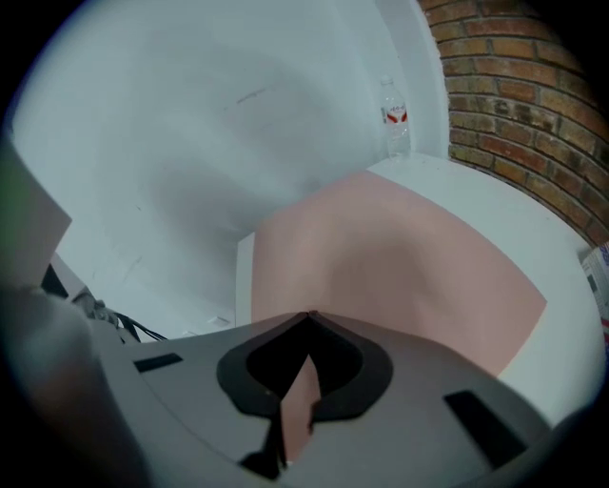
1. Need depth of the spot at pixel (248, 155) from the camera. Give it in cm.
34.5
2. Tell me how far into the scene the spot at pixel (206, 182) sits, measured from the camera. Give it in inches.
13.4
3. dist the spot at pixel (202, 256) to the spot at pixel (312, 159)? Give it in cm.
46.8
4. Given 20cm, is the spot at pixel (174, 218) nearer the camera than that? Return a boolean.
False
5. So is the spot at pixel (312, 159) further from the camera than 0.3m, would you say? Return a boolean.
True
